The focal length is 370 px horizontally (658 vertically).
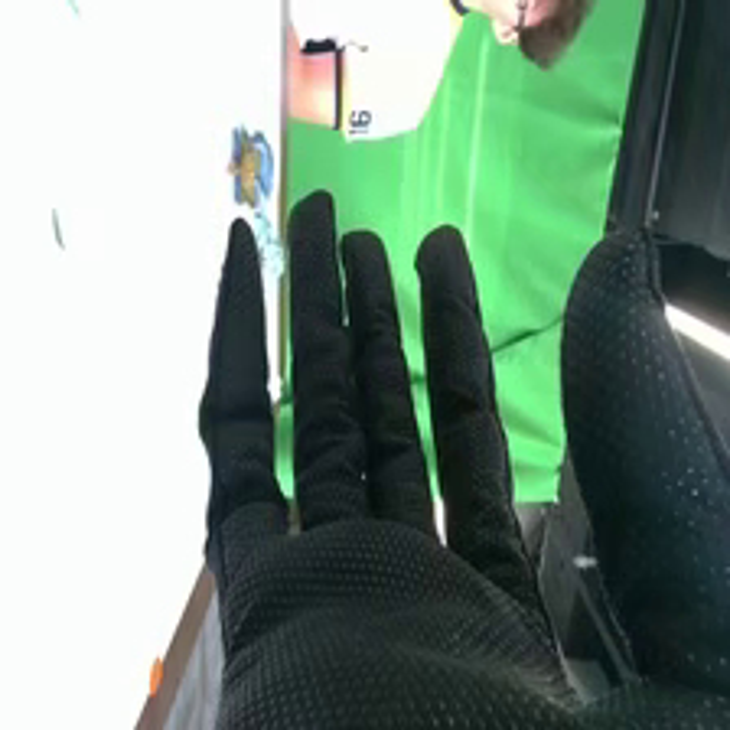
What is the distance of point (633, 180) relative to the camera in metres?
2.742

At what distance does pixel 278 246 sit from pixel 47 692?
0.917ft

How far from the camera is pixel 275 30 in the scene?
416 mm

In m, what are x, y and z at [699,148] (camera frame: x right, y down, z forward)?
(2.260, -0.825, 2.499)

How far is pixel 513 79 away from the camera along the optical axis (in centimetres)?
144.8

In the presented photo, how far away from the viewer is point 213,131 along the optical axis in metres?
0.274

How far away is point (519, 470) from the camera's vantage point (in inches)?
63.94

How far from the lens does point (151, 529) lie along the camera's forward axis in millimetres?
223

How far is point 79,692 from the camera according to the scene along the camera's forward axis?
0.560 ft

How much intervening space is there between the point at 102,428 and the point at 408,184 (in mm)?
1393

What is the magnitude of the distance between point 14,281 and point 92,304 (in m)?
0.037

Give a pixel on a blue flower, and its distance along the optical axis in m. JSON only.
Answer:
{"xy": [252, 167], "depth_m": 0.313}

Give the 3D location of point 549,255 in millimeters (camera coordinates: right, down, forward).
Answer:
(747, -249, 1518)

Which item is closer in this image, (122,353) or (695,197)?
(122,353)

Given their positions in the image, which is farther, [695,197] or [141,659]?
[695,197]

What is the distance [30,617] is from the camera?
0.143m

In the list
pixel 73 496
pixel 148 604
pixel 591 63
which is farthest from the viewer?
pixel 591 63

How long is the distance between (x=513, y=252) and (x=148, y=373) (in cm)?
151.9
